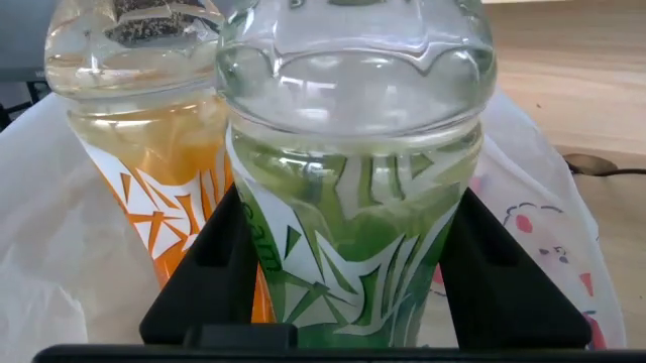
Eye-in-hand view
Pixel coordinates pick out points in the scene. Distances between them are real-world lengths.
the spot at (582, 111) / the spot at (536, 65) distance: 6.8 centimetres
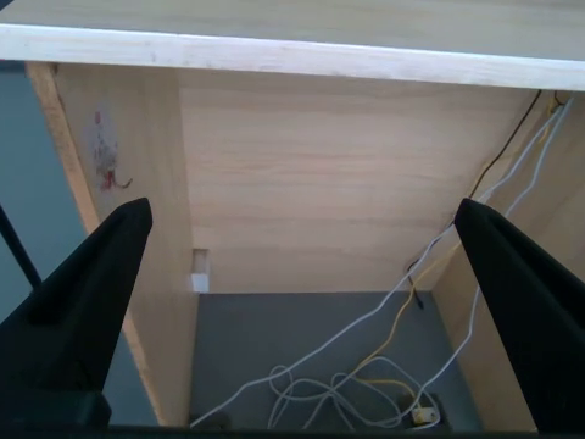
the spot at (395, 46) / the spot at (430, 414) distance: 102.9 centimetres
